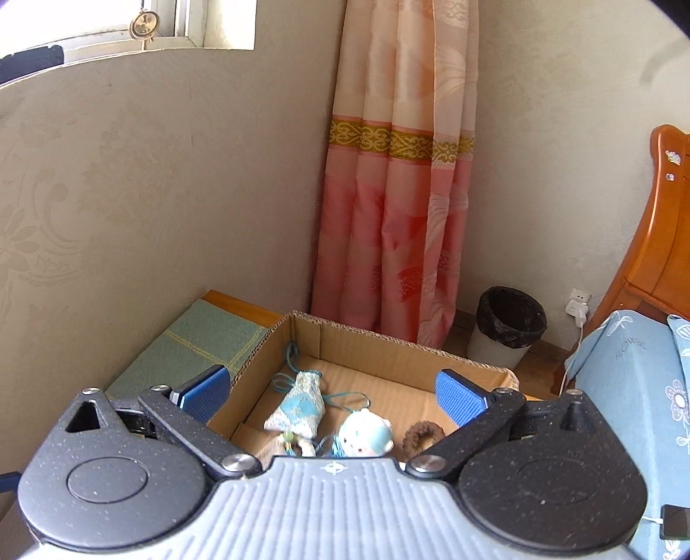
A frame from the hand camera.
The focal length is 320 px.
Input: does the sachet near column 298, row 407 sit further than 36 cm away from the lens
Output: nope
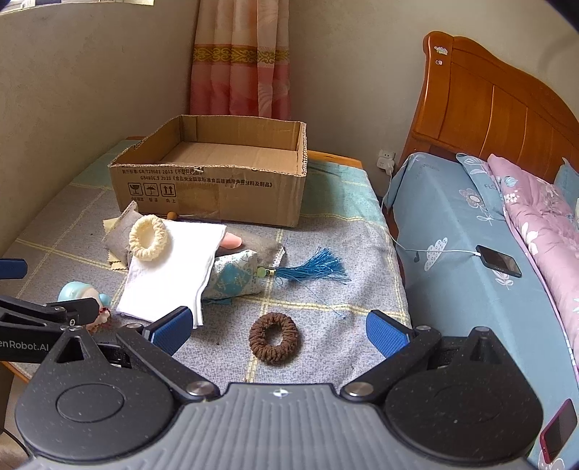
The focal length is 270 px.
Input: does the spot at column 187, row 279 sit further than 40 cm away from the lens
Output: nope
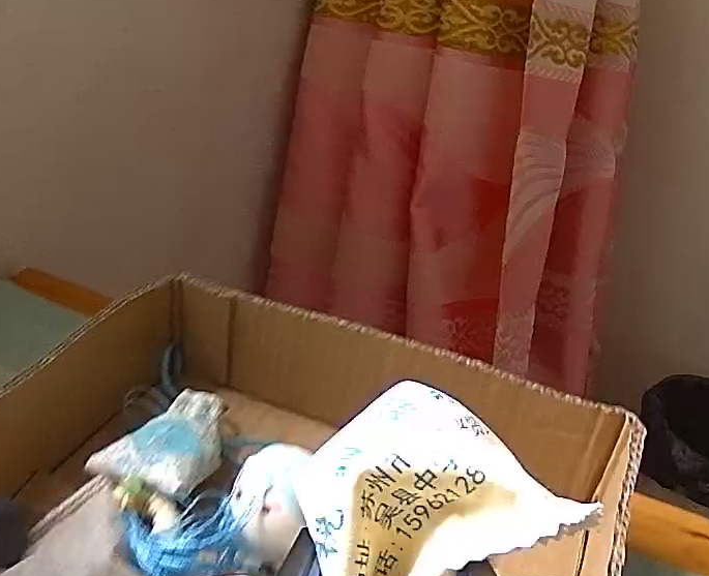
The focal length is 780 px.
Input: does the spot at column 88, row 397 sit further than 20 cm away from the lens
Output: yep
